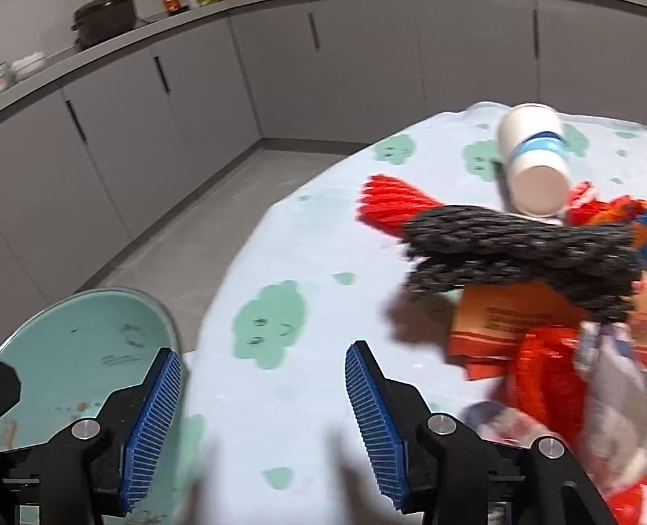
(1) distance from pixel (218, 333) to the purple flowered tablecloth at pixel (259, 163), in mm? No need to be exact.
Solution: I don't see a purple flowered tablecloth.
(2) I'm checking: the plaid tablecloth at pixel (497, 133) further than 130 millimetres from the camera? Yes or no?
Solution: I can't find the plaid tablecloth in this picture.
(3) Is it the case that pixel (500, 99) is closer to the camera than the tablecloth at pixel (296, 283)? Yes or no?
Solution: no
